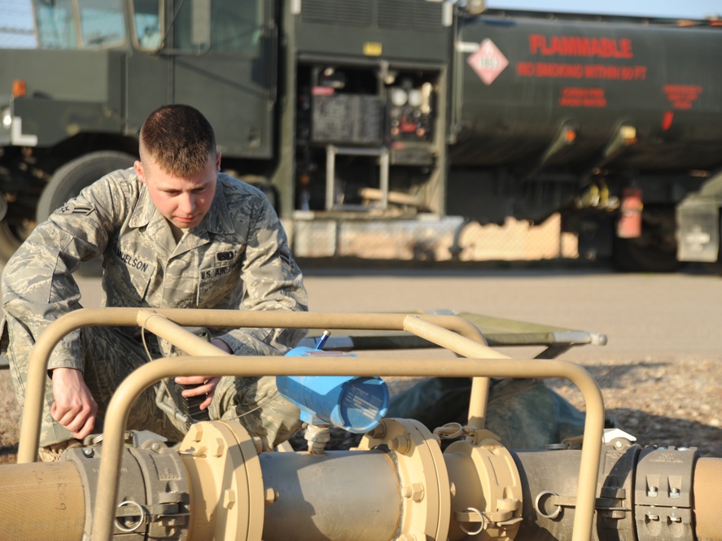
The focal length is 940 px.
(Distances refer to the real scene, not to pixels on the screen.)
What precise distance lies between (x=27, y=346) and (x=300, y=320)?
0.80 m

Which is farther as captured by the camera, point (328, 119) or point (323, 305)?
point (328, 119)

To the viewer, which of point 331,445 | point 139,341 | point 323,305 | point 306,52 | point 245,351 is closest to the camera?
point 245,351

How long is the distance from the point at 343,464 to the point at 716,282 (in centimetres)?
1037

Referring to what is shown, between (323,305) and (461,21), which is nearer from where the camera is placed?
(323,305)

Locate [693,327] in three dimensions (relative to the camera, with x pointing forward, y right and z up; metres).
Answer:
(7.16, 2.55, -0.44)

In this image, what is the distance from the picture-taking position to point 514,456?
2009 millimetres

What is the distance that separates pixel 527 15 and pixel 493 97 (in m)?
1.21

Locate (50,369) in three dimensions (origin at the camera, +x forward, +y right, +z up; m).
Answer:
(2.30, -0.76, -0.24)

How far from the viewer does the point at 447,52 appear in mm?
9903

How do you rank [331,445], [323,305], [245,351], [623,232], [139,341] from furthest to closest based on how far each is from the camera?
[623,232] > [323,305] > [331,445] > [139,341] > [245,351]

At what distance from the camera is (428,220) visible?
33.3 ft

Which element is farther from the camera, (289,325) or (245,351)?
(245,351)

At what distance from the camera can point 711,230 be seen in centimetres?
1118

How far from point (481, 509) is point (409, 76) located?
8.66 meters

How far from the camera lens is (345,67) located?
9847 millimetres

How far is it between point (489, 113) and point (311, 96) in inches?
78.7

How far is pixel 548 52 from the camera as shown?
10.2m

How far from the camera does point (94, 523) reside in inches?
59.3

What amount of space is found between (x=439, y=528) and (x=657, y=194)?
1087 centimetres

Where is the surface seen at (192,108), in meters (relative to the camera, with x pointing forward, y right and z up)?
(2.67, -0.48, 0.46)

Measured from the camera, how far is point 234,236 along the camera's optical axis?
294 centimetres

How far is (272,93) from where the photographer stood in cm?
927
